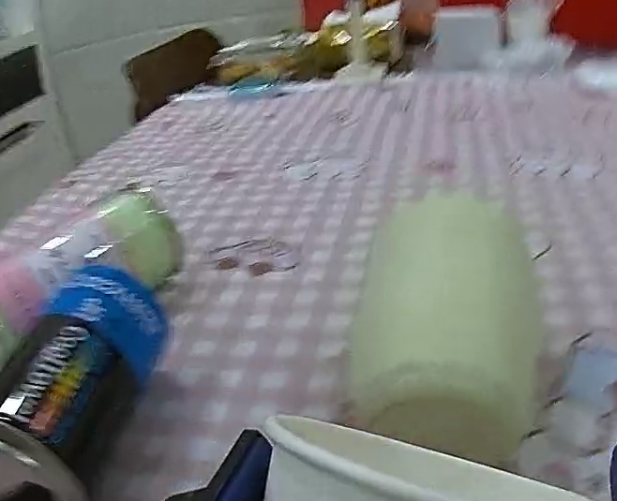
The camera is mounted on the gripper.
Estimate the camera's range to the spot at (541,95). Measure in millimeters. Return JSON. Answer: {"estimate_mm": 664}
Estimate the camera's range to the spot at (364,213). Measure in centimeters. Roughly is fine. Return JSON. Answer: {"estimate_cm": 42}
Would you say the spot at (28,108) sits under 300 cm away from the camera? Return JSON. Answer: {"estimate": true}
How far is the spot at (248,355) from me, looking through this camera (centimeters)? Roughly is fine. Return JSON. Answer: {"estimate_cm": 30}
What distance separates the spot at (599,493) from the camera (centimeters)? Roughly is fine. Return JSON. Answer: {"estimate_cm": 19}
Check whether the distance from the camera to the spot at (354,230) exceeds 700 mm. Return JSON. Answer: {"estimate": false}
